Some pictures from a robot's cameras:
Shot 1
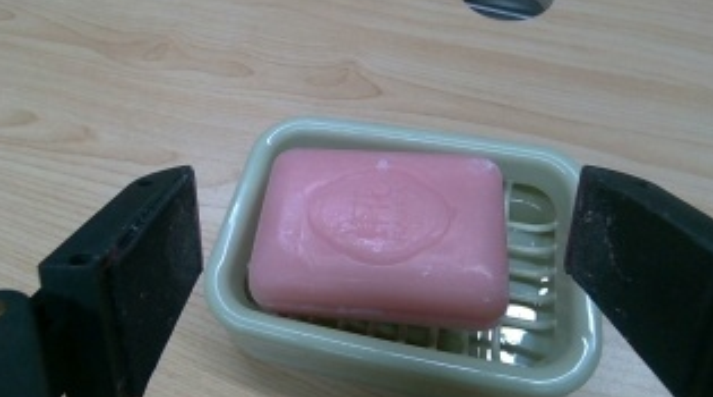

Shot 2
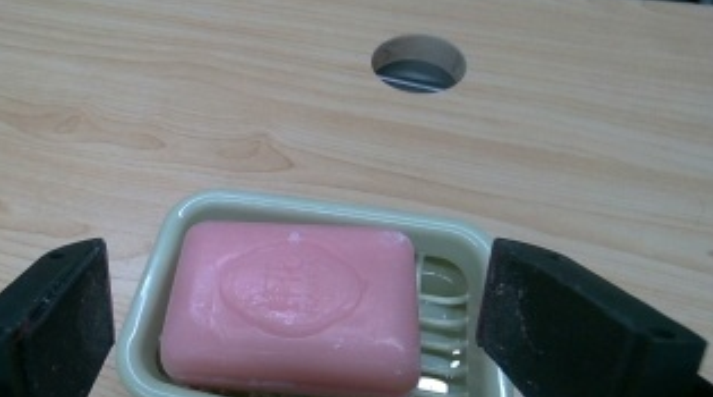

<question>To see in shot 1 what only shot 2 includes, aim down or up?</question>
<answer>Up.</answer>
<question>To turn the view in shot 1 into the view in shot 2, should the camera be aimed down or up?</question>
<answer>Up.</answer>
